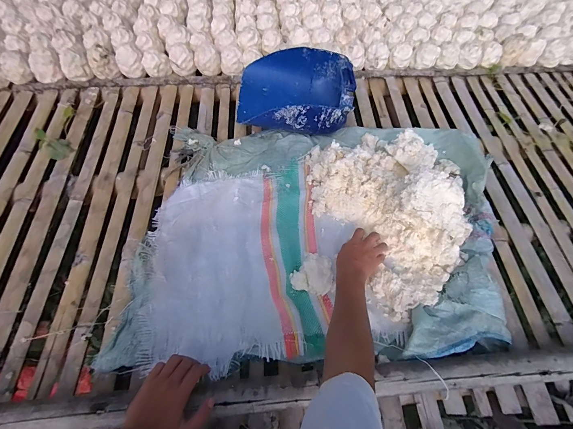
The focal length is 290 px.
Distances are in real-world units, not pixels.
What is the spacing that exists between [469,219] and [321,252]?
0.383 meters

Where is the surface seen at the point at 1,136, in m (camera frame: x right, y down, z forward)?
(-0.815, -0.225, 0.852)

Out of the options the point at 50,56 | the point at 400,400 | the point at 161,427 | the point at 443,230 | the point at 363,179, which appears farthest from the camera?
the point at 50,56

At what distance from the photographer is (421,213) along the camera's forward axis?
63.2 centimetres

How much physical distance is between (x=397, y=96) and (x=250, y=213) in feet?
2.241

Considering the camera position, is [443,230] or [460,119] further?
[460,119]

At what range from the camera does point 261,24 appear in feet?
3.468

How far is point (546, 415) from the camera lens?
1.770 ft

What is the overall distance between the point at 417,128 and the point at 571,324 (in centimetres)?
62.0

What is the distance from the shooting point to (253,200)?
77.0 centimetres

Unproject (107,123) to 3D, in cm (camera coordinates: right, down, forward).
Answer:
(-54.3, -27.9, 90.0)

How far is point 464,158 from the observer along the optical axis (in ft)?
2.652

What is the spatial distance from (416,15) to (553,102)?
57.7 centimetres

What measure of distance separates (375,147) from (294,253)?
421 millimetres

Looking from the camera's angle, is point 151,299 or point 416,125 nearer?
point 151,299

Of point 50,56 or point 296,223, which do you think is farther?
point 50,56

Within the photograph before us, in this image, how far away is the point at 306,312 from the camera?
636 millimetres

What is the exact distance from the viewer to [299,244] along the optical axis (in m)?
0.716

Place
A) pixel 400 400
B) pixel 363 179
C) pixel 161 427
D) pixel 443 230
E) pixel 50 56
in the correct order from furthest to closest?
pixel 50 56 > pixel 363 179 > pixel 443 230 > pixel 400 400 > pixel 161 427

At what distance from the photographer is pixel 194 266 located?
2.201 feet

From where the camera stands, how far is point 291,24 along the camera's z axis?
1.035 m

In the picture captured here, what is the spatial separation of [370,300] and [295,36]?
0.909 m

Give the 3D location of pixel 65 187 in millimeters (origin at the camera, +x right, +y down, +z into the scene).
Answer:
(-581, -70, 779)
